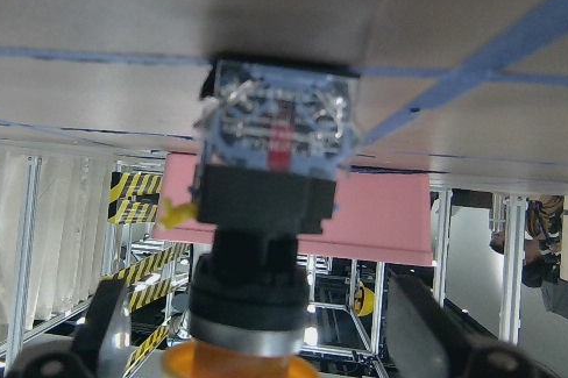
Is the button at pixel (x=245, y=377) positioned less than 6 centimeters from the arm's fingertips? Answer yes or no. yes
